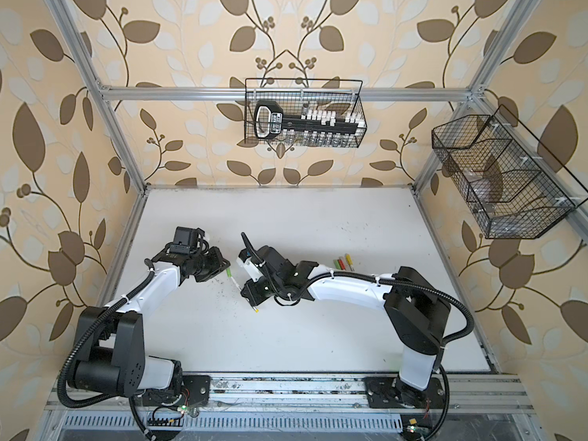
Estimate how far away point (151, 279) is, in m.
0.55
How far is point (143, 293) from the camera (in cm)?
51.9
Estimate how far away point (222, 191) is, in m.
1.25
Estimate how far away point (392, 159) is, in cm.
116.5
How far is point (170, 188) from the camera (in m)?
1.25
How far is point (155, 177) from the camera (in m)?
1.26
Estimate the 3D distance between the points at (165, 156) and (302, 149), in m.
0.55
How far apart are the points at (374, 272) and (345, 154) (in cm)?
47.0
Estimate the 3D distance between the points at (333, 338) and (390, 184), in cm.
74.0
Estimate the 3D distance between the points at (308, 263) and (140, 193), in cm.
92.5
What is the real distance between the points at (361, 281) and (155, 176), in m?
1.01
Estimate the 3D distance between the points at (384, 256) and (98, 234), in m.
0.98
